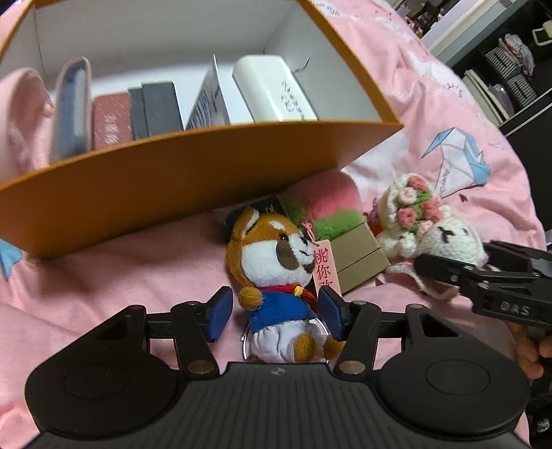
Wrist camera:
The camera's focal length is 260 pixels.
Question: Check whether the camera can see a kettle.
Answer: no

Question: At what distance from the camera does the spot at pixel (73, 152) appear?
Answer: approx. 9.0 centimeters

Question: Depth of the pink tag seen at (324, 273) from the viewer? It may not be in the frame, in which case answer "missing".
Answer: approx. 20.2 centimeters

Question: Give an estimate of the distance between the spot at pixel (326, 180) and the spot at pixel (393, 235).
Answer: approx. 7.7 centimeters

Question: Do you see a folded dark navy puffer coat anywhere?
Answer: no

